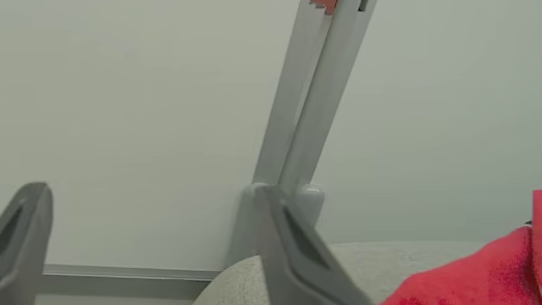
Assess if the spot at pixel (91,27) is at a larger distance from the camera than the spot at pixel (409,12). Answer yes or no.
No
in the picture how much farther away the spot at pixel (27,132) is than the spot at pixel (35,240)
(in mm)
452 mm
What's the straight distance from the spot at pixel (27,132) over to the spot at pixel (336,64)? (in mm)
368 mm
